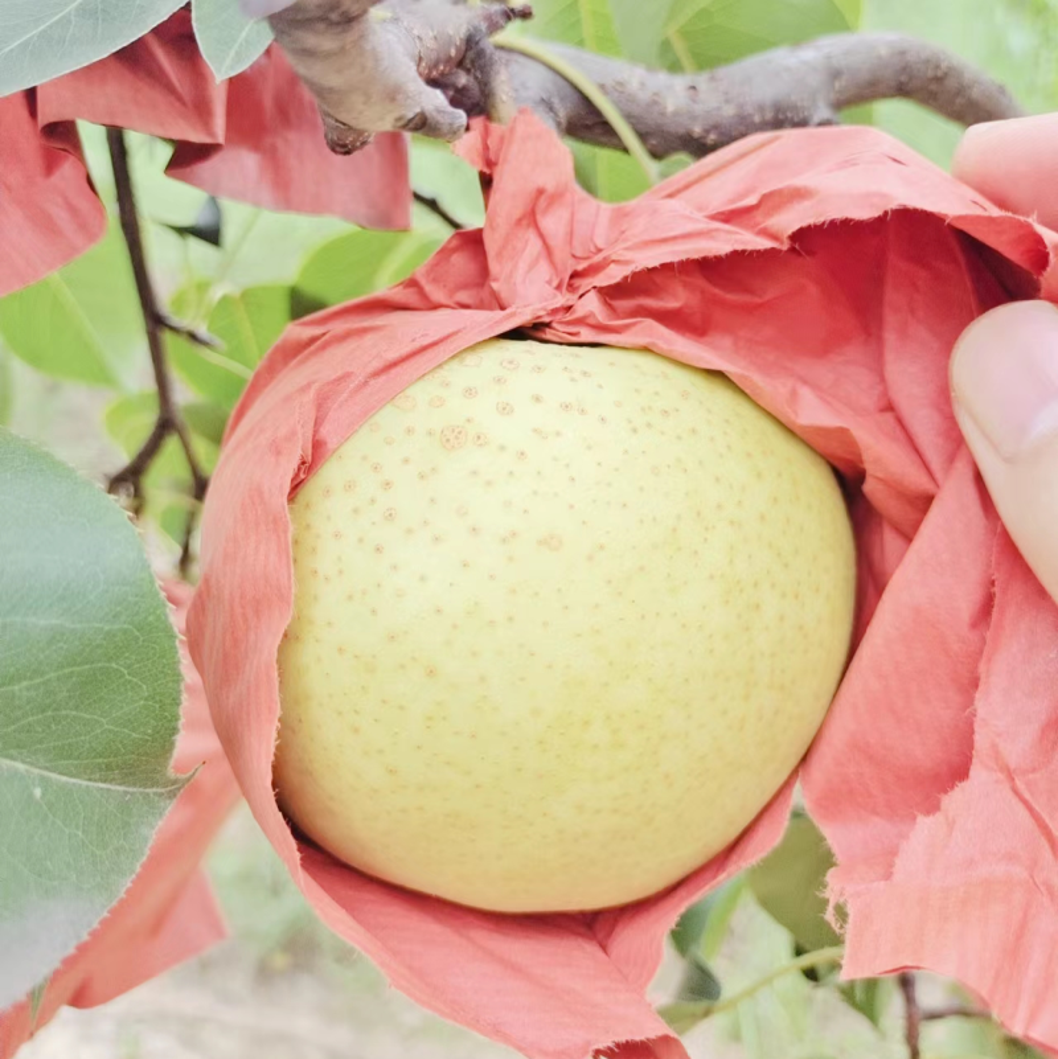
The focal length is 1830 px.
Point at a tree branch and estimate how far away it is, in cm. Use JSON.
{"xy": [762, 89], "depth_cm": 33.6}
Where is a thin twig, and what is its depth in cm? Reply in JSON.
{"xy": [155, 347], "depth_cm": 35.0}
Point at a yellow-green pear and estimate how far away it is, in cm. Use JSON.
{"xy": [557, 626], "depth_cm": 26.5}
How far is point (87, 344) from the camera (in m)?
0.415
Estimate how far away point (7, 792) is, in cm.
24.5
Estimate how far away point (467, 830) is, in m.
0.274
